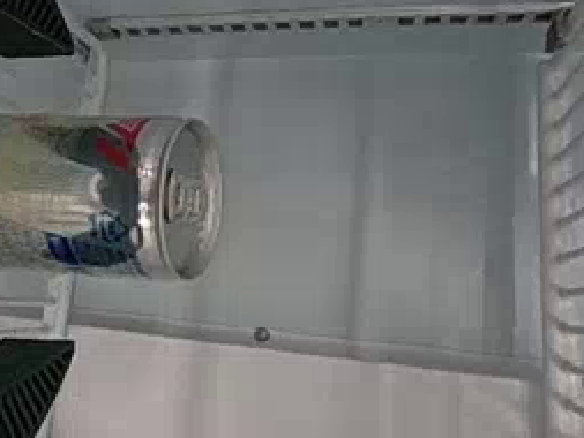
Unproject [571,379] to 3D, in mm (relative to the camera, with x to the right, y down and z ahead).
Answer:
(127, 73, 241)

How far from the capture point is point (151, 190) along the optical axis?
13.6 centimetres

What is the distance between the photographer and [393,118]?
311 millimetres

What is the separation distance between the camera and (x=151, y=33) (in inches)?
12.23

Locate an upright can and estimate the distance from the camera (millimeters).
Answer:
(35, 192), 141 millimeters

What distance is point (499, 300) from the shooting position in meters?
0.29

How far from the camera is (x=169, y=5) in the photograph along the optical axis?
0.28m

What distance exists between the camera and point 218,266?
1.040ft

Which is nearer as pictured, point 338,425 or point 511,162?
point 338,425

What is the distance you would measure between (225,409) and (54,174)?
190mm

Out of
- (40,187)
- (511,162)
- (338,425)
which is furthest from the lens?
(511,162)

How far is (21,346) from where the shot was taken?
0.16 metres

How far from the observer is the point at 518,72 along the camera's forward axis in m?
0.30

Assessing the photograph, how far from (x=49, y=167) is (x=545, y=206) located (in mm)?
230

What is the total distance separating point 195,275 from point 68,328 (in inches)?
7.48

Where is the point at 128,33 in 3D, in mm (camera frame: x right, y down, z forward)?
(-106, -121, 312)

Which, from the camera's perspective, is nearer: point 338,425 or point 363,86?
point 338,425

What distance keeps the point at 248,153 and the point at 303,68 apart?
6.6cm
